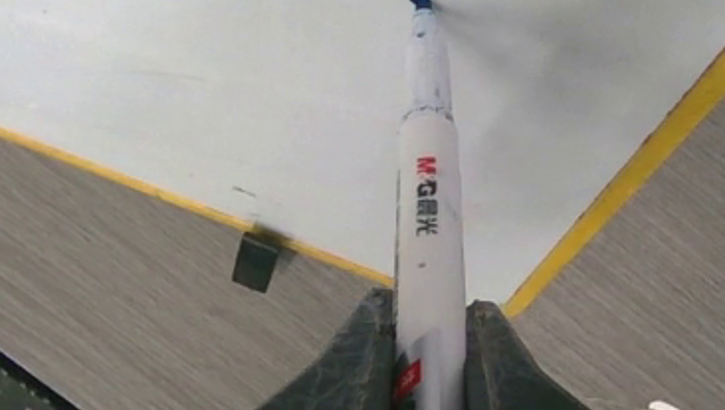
Where along the depth axis is the spot at 557,248, counting from the camera in cm?

23.6

Let me know the depth of the spot at 317,2. [cm]

17.7

Tell me the distance between the camera and the spot at 56,234. [cm]

33.3

Can you tell how far the spot at 258,86 is from the camera in cm?

21.5

